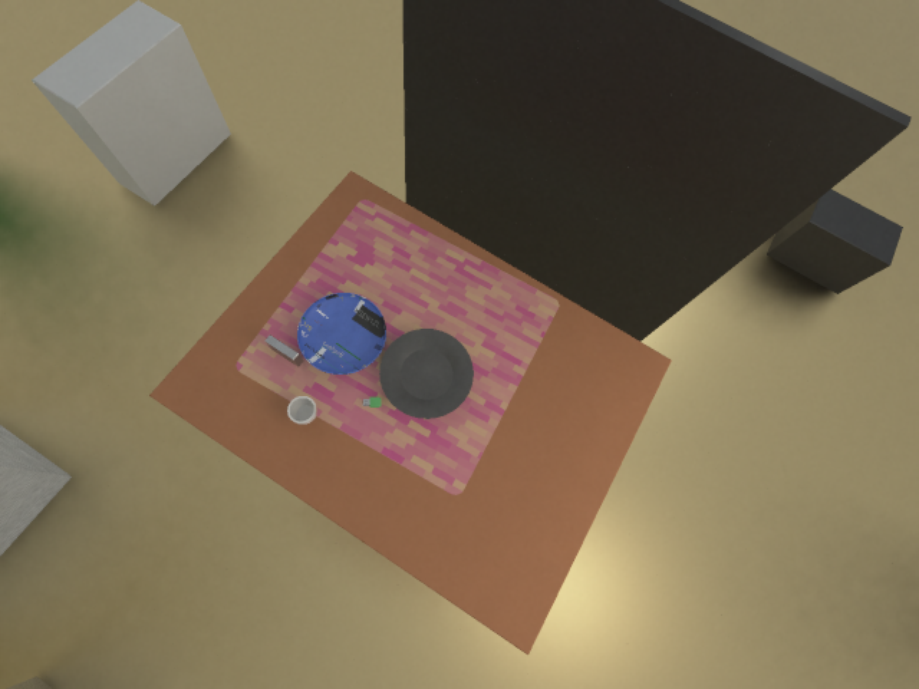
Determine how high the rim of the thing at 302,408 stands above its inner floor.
3.1 centimetres
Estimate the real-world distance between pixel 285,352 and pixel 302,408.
10.4 centimetres
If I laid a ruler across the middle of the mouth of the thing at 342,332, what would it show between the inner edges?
15.8 centimetres
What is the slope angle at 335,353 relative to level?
1 deg
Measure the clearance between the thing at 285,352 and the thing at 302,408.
6.4 centimetres
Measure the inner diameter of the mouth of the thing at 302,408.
4.1 centimetres
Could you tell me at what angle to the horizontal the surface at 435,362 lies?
0 deg
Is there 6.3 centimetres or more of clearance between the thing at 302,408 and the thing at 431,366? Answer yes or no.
Yes
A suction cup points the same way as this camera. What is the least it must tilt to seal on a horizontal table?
21 deg
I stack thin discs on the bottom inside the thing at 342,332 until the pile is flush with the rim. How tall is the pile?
2.0 centimetres
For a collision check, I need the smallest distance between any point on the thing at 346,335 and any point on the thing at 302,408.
5.4 centimetres
